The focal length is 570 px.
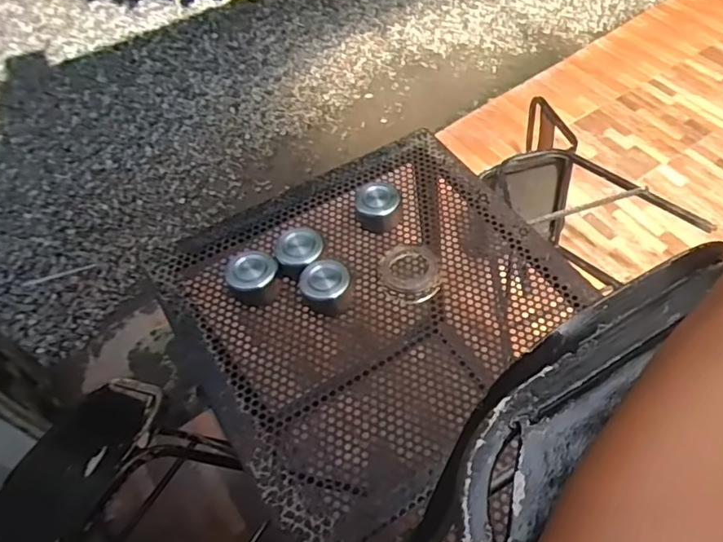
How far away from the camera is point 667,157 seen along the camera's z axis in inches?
80.21

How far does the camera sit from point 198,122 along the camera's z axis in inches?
97.89

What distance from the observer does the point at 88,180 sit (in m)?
2.290

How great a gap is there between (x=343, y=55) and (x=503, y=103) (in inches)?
31.98

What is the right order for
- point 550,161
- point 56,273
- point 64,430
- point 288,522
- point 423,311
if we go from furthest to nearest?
point 56,273
point 550,161
point 64,430
point 423,311
point 288,522

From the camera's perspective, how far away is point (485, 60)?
2613mm

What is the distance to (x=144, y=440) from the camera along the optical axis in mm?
1016

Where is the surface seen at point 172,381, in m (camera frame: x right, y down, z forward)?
(-0.512, 0.311, 1.732)

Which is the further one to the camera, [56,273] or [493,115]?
[493,115]

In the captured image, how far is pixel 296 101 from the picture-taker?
2524 millimetres

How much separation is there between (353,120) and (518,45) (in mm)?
903

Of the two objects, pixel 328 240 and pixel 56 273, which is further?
pixel 56 273

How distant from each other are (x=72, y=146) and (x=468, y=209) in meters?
1.896

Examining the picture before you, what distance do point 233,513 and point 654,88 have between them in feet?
7.360

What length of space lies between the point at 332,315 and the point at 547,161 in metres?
1.002

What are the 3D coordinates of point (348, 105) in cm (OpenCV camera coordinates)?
(-3.4, -71.1, 252.1)

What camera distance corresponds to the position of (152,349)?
1.835 meters

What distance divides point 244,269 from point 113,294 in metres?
1.172

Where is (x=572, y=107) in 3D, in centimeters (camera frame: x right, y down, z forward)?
(90.1, -69.8, 231.7)

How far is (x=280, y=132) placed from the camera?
8.019 ft

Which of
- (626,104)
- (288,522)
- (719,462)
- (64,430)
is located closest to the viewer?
(719,462)

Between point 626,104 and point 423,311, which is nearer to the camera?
point 423,311

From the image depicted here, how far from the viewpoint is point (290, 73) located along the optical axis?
269.2cm
